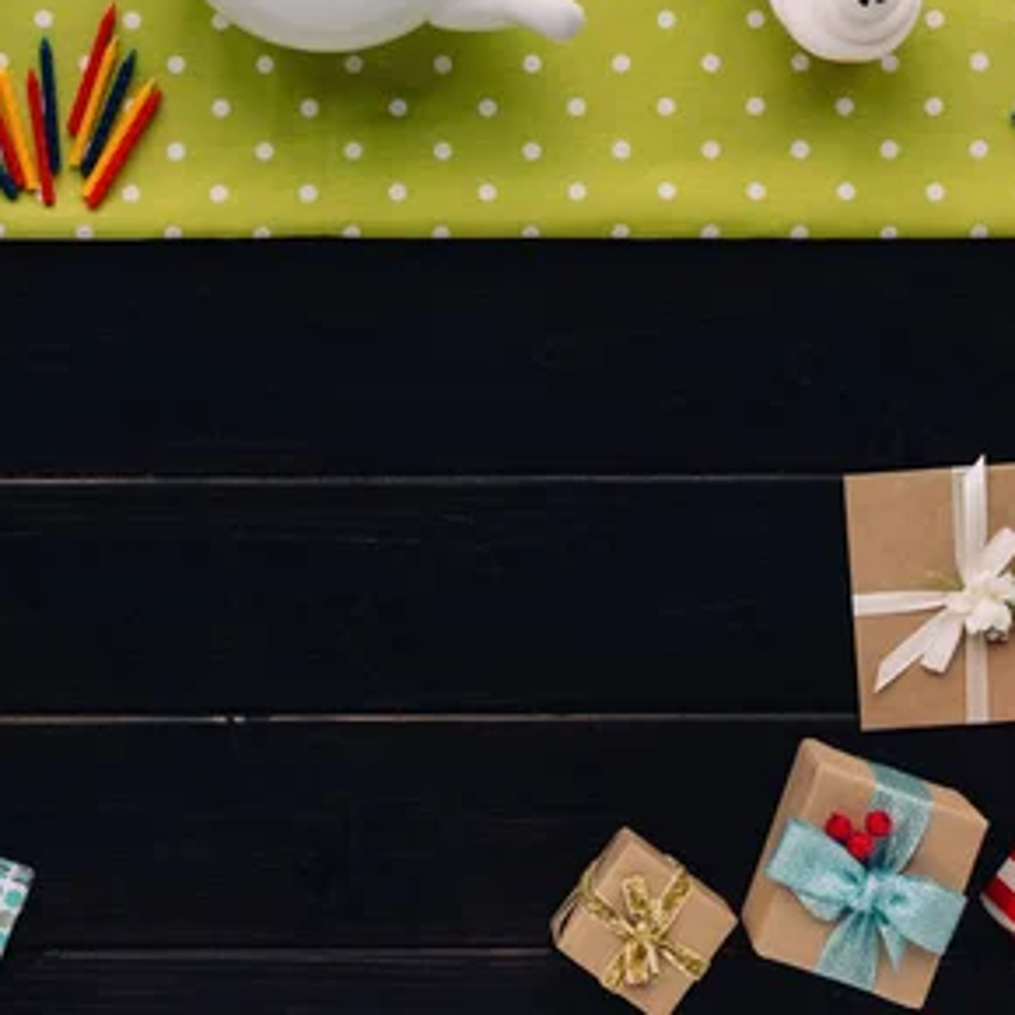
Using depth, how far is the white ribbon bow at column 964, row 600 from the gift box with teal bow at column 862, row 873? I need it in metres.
0.124
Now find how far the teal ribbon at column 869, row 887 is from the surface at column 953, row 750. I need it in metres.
0.081
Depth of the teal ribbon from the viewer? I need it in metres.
1.158
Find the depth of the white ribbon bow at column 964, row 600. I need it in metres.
1.181
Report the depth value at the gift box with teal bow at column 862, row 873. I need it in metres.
1.161
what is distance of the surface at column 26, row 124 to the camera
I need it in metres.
1.180
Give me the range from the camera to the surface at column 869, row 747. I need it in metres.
1.204
